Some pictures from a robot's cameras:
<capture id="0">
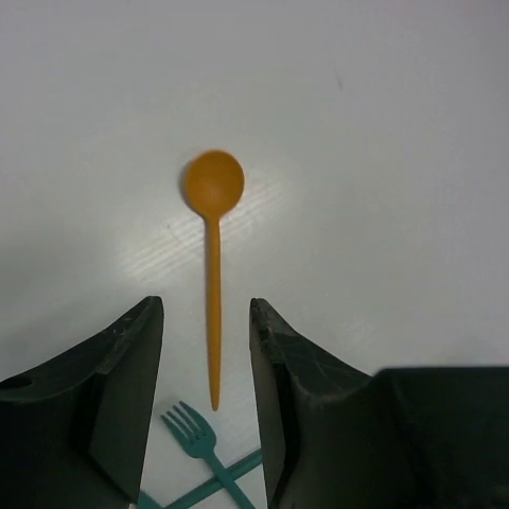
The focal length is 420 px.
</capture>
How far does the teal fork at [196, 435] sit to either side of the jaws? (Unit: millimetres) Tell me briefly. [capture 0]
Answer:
10 mm left, approximately.
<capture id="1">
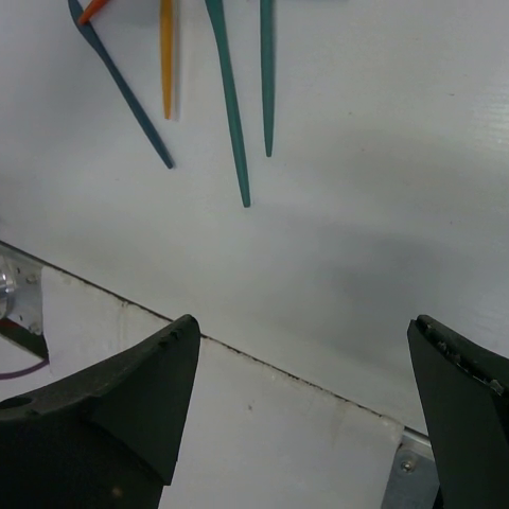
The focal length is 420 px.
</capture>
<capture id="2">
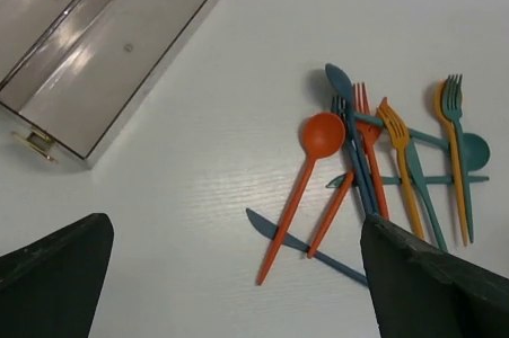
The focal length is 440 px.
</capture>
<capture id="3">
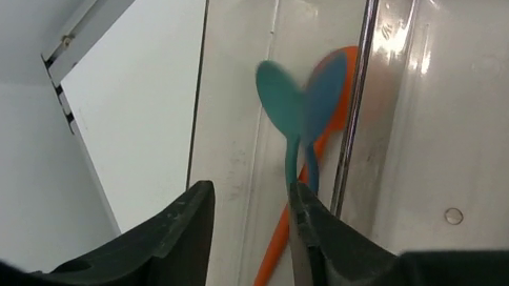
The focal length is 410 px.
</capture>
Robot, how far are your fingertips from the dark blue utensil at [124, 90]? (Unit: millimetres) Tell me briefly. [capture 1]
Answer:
roughly 296 mm
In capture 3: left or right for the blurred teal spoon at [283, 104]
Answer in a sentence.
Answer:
I'd say right.
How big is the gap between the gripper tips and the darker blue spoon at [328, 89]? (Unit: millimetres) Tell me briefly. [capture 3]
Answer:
Roughly 81 mm.
